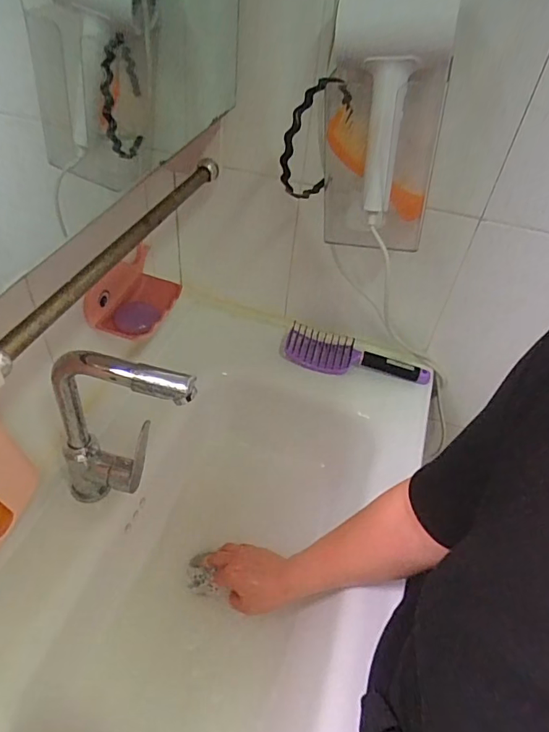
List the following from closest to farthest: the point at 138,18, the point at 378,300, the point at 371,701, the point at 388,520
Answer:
the point at 371,701 → the point at 388,520 → the point at 138,18 → the point at 378,300

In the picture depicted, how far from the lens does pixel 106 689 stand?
53.5 centimetres

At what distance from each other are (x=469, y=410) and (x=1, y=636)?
0.77 metres

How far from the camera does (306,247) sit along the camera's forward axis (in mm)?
742

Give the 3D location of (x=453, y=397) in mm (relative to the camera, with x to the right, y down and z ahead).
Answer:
(317, 56, 867)

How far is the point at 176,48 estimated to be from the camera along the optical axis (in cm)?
52.7

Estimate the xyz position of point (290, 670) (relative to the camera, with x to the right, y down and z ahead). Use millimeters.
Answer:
(20, 378, 606)

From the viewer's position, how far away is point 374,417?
2.642 ft

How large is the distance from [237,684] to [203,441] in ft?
1.10

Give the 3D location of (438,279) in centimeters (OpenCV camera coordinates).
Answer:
(24.6, -13.0, 72.8)

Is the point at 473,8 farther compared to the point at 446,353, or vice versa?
the point at 446,353

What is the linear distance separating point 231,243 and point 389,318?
11.53 inches

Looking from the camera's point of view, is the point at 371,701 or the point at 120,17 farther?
the point at 120,17

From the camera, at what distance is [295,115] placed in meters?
0.50

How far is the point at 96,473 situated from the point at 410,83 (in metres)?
0.56

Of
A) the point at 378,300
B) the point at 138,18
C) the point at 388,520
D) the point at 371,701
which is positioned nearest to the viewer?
the point at 371,701

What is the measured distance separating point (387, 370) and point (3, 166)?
782mm

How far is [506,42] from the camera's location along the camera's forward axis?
19.49 inches

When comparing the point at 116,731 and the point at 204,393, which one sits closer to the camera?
the point at 116,731

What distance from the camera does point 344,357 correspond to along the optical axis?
2.687 ft

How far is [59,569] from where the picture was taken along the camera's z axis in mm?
575

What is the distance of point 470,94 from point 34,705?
801 millimetres

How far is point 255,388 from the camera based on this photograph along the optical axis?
2.637 feet
